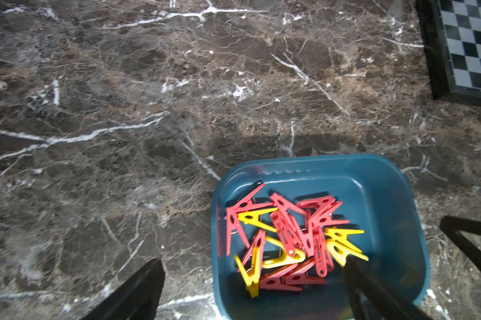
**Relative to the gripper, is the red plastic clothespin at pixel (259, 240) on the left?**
Nope

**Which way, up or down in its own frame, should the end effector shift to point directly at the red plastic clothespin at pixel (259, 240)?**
down

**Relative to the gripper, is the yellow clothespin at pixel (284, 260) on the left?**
Nope

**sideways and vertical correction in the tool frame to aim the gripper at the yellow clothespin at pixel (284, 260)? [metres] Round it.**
right: 0.04; down: 0.13

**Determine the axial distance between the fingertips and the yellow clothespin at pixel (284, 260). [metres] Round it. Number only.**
0.10

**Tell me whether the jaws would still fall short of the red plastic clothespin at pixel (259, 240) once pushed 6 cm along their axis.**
Yep

